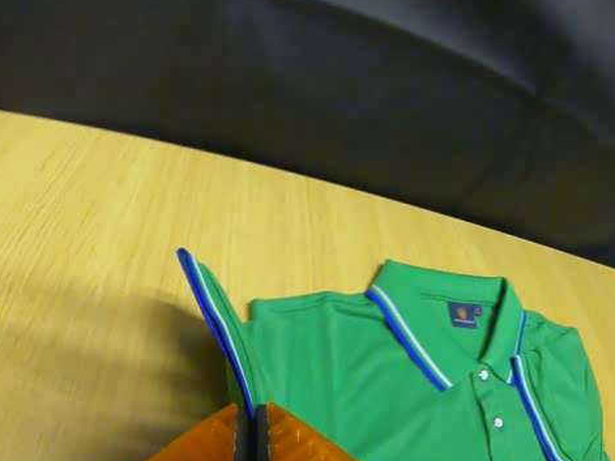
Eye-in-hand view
> How far away from the viewer does the green polo shirt @ <448, 431> sit?
(A) 23 cm (B) 86 cm (C) 45 cm
(A) 23 cm
> Give me the direct distance from the green polo shirt @ <448, 431> to point <209, 99>.
(A) 21 cm (B) 34 cm
(B) 34 cm
> Find the distance between point <209, 99> and the camera.
(A) 19 cm (B) 33 cm
(B) 33 cm
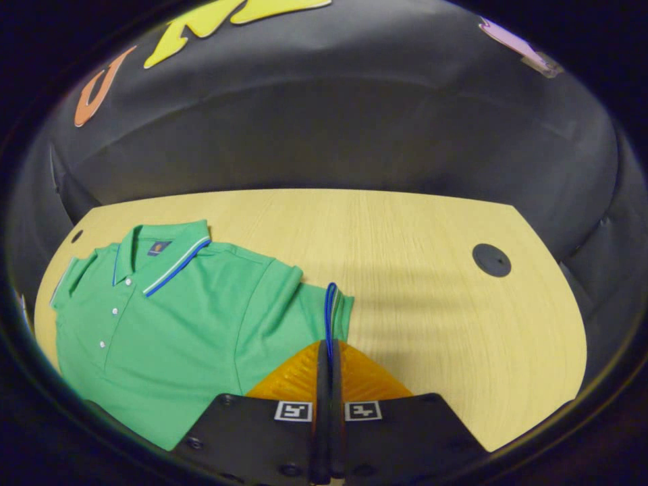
> How far away from the viewer does the round dark grommet @ <492, 259> sit?
(A) 19 cm (B) 36 cm
(A) 19 cm
> Give me the direct distance from the sleeve @ <318, 317> to the round dark grommet @ <492, 259>.
(A) 20 cm (B) 9 cm
(A) 20 cm
> Find the distance between the sleeve @ <318, 317> and the camera.
(A) 26 cm (B) 16 cm (C) 41 cm
(B) 16 cm
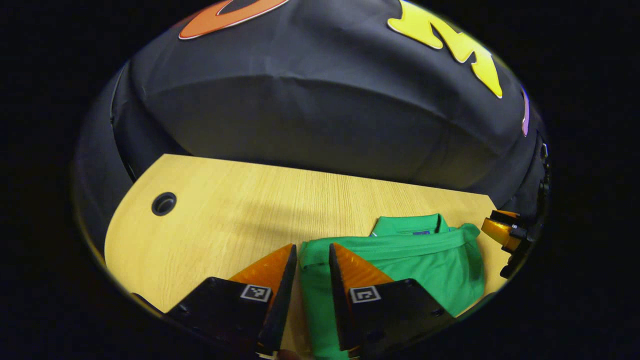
> How far away from the viewer does the green shirt @ <425, 262> sit?
(A) 9 cm (B) 16 cm
(B) 16 cm
> Give me the direct distance from point <309, 249> to the green shirt @ <425, 262>.
(A) 29 cm (B) 17 cm
(B) 17 cm
> Find the distance between the wooden tabletop @ <225, 210> and the camera.
(A) 113 cm (B) 34 cm (C) 19 cm (D) 62 cm
(C) 19 cm
